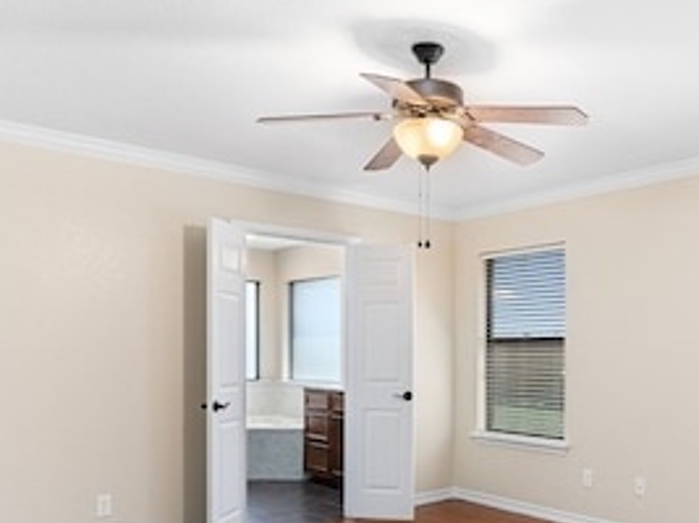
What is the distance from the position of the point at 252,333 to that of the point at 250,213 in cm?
322

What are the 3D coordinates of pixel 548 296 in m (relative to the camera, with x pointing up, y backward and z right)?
(-0.29, -5.49, 1.62)

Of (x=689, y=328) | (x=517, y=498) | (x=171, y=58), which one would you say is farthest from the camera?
(x=517, y=498)

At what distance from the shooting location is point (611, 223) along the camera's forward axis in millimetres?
4944

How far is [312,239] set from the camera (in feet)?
18.0

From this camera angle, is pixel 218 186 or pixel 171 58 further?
pixel 218 186

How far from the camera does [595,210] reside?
16.6 feet

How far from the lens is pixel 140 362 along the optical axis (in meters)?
4.57

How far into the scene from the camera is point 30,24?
304cm

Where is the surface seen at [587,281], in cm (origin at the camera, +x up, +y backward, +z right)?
(-15, -506, 179)

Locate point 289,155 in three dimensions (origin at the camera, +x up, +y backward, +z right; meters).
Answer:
(0.65, -4.69, -0.35)

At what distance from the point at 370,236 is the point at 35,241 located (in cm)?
245

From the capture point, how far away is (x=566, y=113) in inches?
108

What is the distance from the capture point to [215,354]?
4.57 m

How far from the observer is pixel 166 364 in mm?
4659

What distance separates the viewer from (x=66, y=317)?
4.35 meters

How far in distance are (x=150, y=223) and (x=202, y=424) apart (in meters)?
1.35

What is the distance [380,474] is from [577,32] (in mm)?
3691

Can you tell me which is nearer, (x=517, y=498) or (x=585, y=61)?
(x=585, y=61)

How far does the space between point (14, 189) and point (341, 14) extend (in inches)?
95.7

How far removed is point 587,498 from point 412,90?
3444 mm

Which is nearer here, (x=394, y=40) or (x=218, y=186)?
(x=394, y=40)

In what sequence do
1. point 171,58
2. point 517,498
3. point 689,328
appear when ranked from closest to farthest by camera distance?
point 171,58 < point 689,328 < point 517,498
